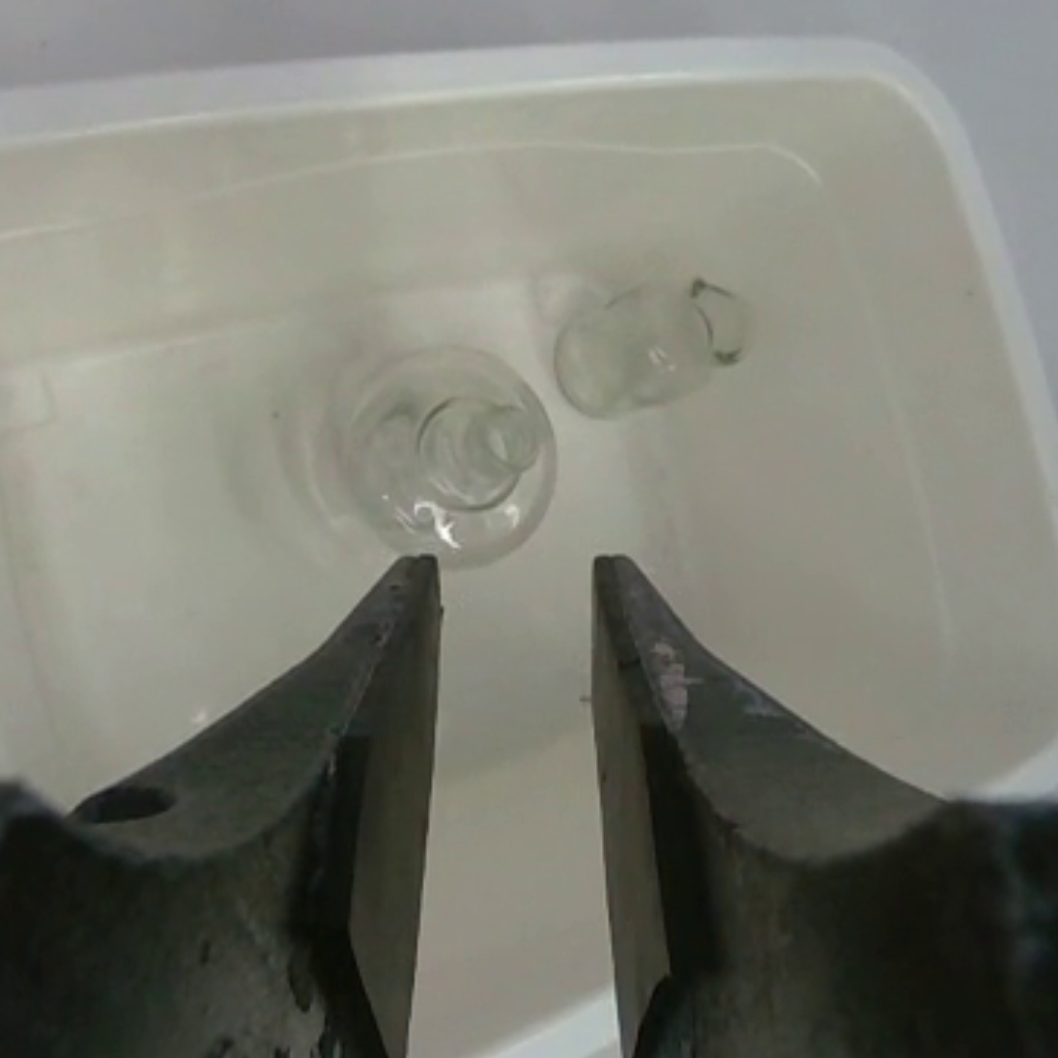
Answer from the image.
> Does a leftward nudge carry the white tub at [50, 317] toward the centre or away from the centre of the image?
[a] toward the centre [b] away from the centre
[b] away from the centre
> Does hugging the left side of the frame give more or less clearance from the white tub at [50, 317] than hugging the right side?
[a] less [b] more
[a] less
